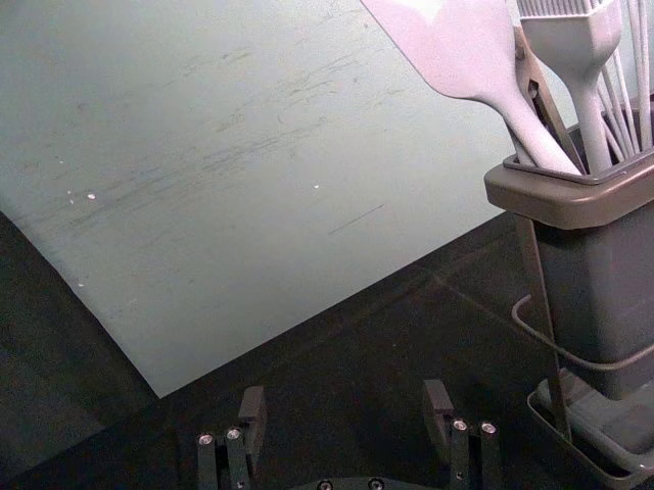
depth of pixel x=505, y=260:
39 centimetres
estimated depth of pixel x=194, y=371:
73 centimetres
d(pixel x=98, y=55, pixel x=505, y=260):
58 centimetres
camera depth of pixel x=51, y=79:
54 centimetres
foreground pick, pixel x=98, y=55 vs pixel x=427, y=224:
Pixel x=98, y=55
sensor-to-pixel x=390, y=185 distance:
75 centimetres
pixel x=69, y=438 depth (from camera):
58 centimetres
